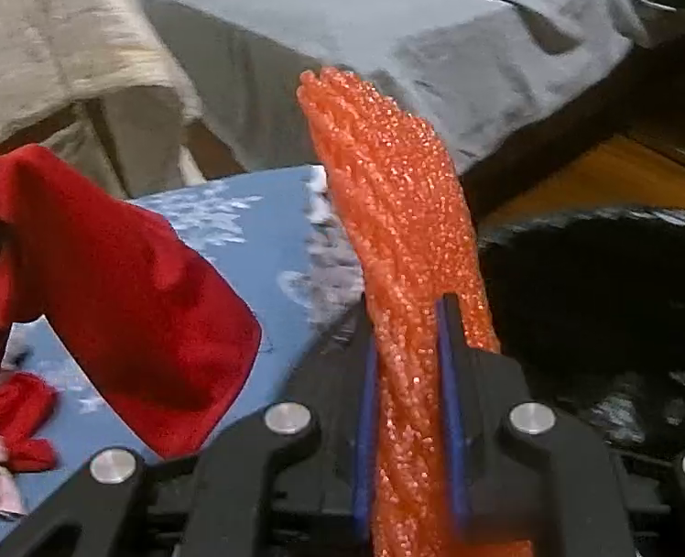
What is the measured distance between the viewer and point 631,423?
0.35 m

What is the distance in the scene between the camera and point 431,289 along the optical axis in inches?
4.38

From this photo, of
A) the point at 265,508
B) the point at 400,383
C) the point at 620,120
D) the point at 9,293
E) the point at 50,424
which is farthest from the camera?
the point at 620,120

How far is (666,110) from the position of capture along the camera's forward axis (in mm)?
1256

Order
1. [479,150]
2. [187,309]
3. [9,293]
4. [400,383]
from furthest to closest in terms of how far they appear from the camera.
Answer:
[479,150] > [187,309] > [9,293] > [400,383]

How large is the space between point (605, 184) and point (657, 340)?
35.84 inches

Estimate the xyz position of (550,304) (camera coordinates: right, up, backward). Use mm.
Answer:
(138, -20, -359)

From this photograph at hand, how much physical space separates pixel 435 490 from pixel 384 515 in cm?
1.1

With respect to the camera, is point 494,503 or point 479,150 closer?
point 494,503

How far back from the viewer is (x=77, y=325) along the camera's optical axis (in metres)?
0.16

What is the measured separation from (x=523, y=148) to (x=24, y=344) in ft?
3.25

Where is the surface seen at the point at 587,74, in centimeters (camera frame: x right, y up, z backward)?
(52.2, 42.5, -105.9)

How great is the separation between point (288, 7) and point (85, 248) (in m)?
1.07

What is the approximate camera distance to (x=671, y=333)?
0.33m

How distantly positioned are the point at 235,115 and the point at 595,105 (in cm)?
96.4

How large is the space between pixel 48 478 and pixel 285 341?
184mm

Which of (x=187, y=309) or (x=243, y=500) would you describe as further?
(x=187, y=309)

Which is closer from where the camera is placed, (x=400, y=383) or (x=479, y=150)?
(x=400, y=383)

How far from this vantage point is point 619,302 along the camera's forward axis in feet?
1.13

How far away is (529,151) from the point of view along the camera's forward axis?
1.11m

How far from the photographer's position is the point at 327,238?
1.561 feet

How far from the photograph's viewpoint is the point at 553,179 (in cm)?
118.7

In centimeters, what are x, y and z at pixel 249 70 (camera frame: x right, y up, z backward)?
(-22.9, 48.3, -125.7)
